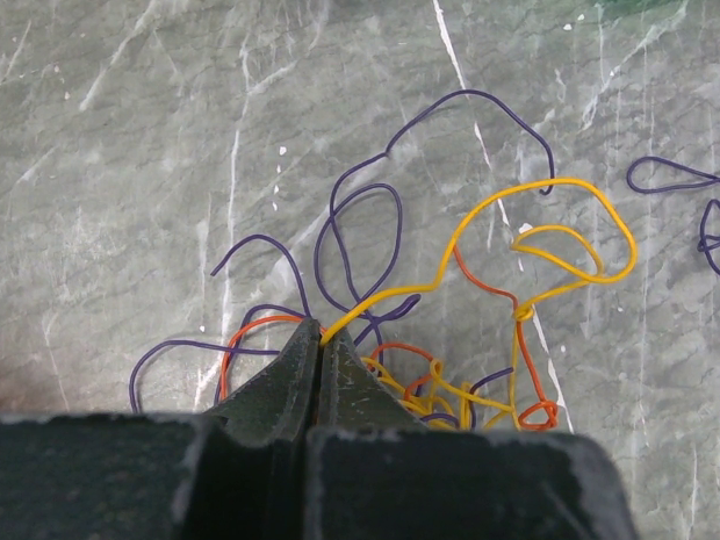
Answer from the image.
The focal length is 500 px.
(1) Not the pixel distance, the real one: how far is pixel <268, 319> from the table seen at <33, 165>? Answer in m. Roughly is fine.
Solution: 0.14 m
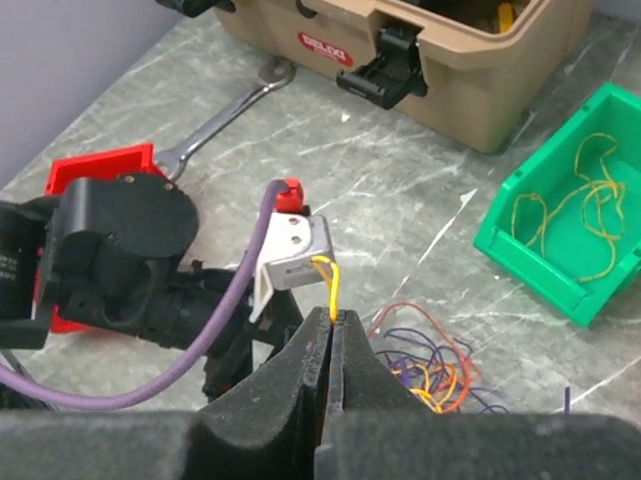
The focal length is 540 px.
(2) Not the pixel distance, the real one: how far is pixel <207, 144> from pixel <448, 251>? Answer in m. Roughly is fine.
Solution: 0.32 m
